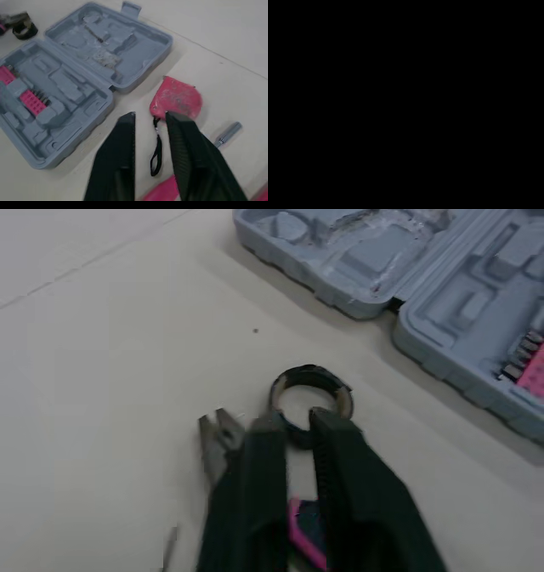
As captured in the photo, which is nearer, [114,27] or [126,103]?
[126,103]

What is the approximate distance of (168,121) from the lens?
3.66 inches

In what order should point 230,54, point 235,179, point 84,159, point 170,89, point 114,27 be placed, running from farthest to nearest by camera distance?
1. point 114,27
2. point 230,54
3. point 170,89
4. point 84,159
5. point 235,179

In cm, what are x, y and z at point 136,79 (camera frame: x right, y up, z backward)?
(0.1, 2.9, -22.2)

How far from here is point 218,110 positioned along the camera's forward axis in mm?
206

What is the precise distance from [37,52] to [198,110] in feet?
0.886

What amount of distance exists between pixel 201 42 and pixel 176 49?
0.149 feet

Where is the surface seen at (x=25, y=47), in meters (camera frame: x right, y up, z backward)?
(-0.188, 0.092, -0.281)

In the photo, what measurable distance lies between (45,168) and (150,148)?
116mm

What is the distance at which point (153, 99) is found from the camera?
0.690 ft

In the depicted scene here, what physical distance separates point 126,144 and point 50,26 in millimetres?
355

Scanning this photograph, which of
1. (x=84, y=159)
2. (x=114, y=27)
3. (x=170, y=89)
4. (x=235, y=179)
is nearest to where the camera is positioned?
(x=235, y=179)

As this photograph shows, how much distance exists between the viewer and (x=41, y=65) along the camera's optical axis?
0.850 feet

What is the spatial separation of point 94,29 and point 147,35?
0.098 metres

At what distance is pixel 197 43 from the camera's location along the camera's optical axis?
272 mm

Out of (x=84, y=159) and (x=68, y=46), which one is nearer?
(x=84, y=159)

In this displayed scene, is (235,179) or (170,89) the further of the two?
(170,89)

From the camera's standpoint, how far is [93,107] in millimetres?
215

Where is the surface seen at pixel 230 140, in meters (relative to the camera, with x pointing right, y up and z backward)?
(0.108, -0.046, -0.185)

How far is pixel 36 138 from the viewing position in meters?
0.193

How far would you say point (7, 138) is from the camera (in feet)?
0.694

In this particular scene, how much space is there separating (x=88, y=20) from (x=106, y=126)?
22.5 cm

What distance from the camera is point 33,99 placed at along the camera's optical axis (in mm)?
221
